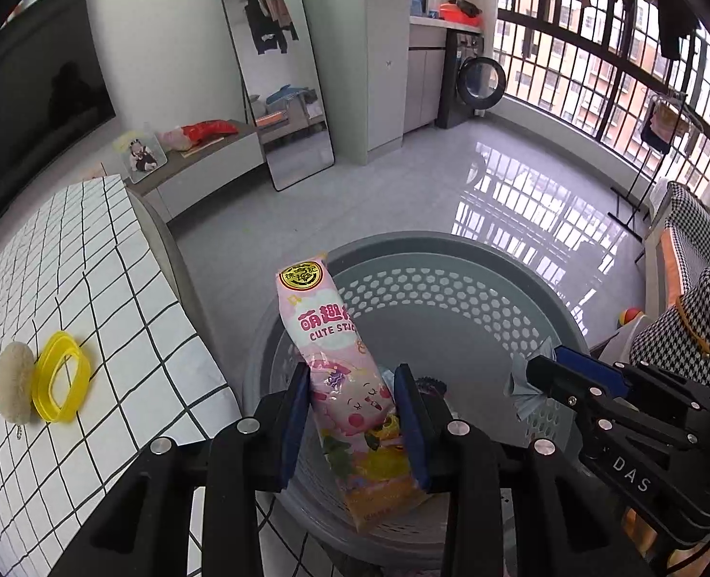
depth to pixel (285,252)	120.3 cm
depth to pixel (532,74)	175.9 cm
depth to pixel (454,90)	172.7 cm
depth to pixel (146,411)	13.6 cm
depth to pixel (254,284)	110.0 cm
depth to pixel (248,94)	108.9 cm
